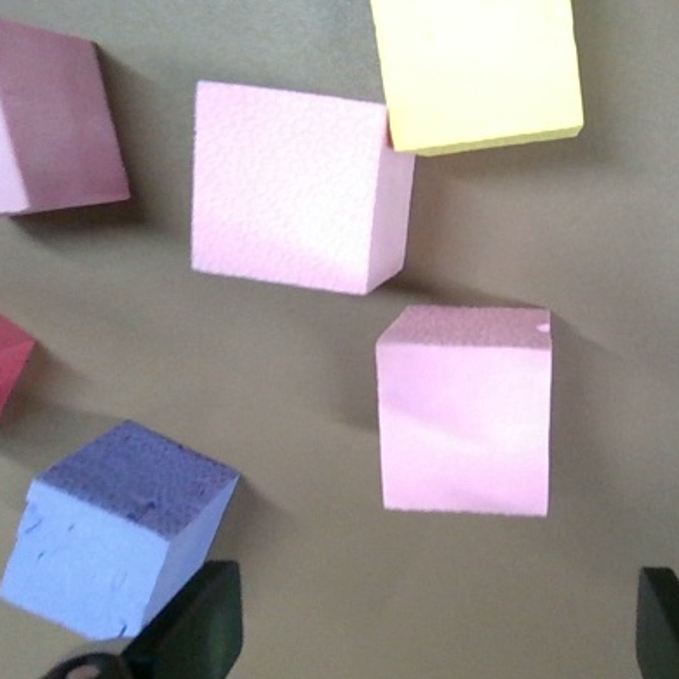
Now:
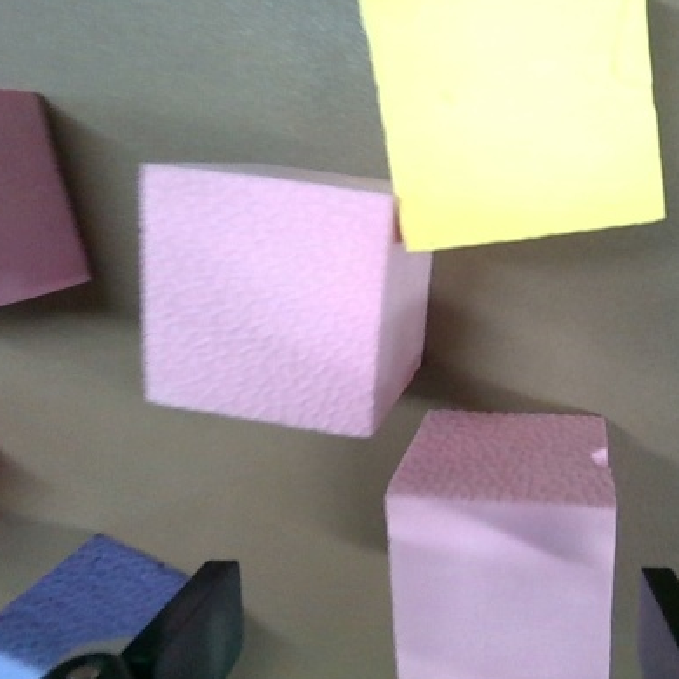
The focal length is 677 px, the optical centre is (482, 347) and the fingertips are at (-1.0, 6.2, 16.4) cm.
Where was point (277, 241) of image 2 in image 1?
[299, 140]
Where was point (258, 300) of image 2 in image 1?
[283, 186]
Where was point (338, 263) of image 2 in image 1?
[344, 157]
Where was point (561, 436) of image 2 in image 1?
[514, 317]
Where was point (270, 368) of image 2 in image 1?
[291, 239]
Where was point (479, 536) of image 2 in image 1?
[447, 378]
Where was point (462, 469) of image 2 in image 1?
[434, 332]
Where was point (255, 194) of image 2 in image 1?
[282, 104]
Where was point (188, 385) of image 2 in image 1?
[226, 255]
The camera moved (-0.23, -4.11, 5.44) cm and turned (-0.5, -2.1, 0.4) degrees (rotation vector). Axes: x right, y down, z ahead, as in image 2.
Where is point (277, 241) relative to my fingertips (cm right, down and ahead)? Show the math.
Match in image 1: (299, 140)
Lens distortion: small
Without the rotation = (299, 140) rotated by (0.5, 2.1, -0.4) degrees = (323, 137)
Shift in y = 137 - 241 = -104 px
Pixels from centre = 137 - 347 = -210 px
Depth = (focal length * move down - pixels from centre * move ahead) / shift = (677 * (-4.11) - (-210) * 5.44) / (-104) = (-2782.47 - (-1142.4)) / (-104) = -1640.07 / (-104) = 15.8 cm
Right of the camera = (x - centre x) * depth / focal length = (277 - 482) * 15.8 / 677 = -4.8 cm
Down from the camera = (y - centre y) * depth / focal length = (241 - 347) * 15.8 / 677 = -2.5 cm
Offset = (right, down, depth) - fingertips = (-4.8, -2.5, 15.8) - (-1.0, 6.2, 16.4) = (-3.8, -8.7, -0.6) cm
Between the fingers? no
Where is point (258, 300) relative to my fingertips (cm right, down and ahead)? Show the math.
Match in image 1: (283, 186)
Lens distortion: small
Without the rotation = (283, 186) rotated by (0.5, 2.1, -0.4) degrees = (308, 183)
Shift in y = 183 - 300 = -117 px
Pixels from centre = 183 - 347 = -164 px
Depth = (focal length * move down - pixels from centre * move ahead) / shift = (677 * (-4.11) - (-164) * 5.44) / (-117) = (-2782.47 - (-892.16)) / (-117) = -1890.31 / (-117) = 16.2 cm
Right of the camera = (x - centre x) * depth / focal length = (258 - 482) * 16.2 / 677 = -5.4 cm
Down from the camera = (y - centre y) * depth / focal length = (300 - 347) * 16.2 / 677 = -1.1 cm
Offset = (right, down, depth) - fingertips = (-5.4, -1.1, 16.2) - (-1.0, 6.2, 16.4) = (-4.4, -7.3, -0.2) cm
Between the fingers? no
